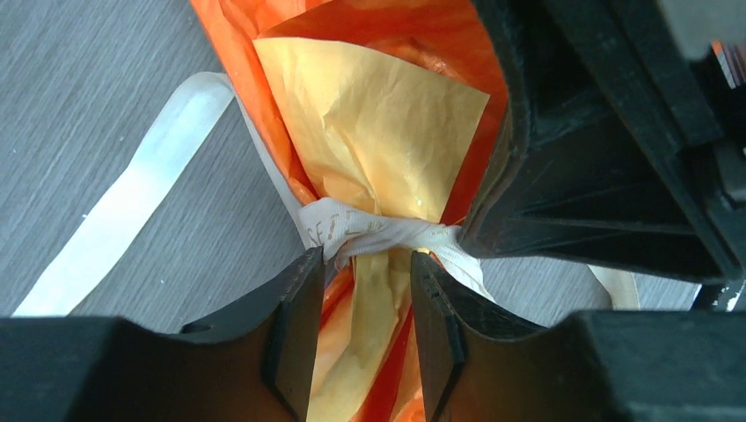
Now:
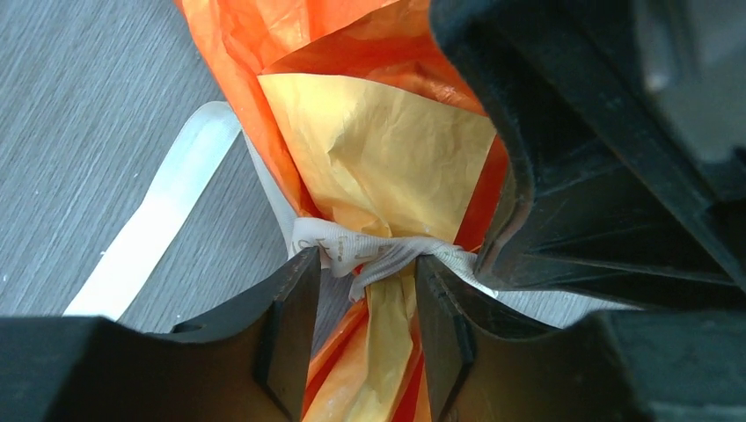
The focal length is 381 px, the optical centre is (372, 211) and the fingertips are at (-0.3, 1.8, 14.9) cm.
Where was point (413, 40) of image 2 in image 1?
[412, 11]
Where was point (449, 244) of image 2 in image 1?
[436, 225]
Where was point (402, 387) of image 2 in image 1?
[385, 354]
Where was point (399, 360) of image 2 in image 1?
[383, 330]
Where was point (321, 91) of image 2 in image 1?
[319, 55]
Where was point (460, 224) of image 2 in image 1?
[449, 195]
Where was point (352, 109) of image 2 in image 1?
[349, 74]
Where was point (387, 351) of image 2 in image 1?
[371, 320]
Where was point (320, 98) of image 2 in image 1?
[318, 61]
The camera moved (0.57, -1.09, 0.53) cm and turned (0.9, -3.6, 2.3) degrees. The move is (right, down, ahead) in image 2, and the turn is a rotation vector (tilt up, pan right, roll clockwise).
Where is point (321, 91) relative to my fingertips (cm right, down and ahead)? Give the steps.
Match in image 1: (319, 55)
Lens distortion: small
With the camera's turn undone = (319, 55) rotated by (-0.9, 3.6, -2.3) degrees = (337, 65)
Disparity in y = 65 - 91 = -26 px
Pixels from centre = 65 - 211 = -146 px
Depth = (focal length · move down - pixels from centre · move ahead) / disparity = (381 · (-1.09) - (-146) · 0.53) / (-26) = (-415.29 - (-77.38)) / (-26) = -337.91 / (-26) = 13.0 cm
Right of the camera = (x - centre x) · depth / focal length = (321 - 372) · 13.0 / 381 = -1.7 cm
Down from the camera = (y - centre y) · depth / focal length = (91 - 211) · 13.0 / 381 = -4.1 cm
Offset = (right, down, depth) - fingertips = (-1.7, -4.1, 13.0) - (-0.3, 1.8, 14.9) = (-1.4, -5.9, -1.9) cm
If I closed now, would that point be between the fingertips? no
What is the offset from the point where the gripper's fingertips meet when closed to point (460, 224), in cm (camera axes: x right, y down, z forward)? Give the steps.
Match in image 1: (449, 195)
Lens distortion: small
With the camera's turn undone = (449, 195) rotated by (-0.9, 3.6, -2.3) degrees = (474, 197)
Disparity in y = 197 - 224 = -27 px
Pixels from centre = 197 - 211 = -14 px
Depth = (focal length · move down - pixels from centre · move ahead) / disparity = (381 · (-1.09) - (-14) · 0.53) / (-27) = (-415.29 - (-7.42)) / (-27) = -407.87 / (-27) = 15.1 cm
Right of the camera = (x - centre x) · depth / focal length = (460 - 372) · 15.1 / 381 = 3.5 cm
Down from the camera = (y - centre y) · depth / focal length = (224 - 211) · 15.1 / 381 = 0.5 cm
Offset = (right, down, depth) - fingertips = (3.5, 0.5, 15.1) - (-0.3, 1.8, 14.9) = (3.8, -1.3, 0.2) cm
If I closed now, would that point be between the fingertips? maybe
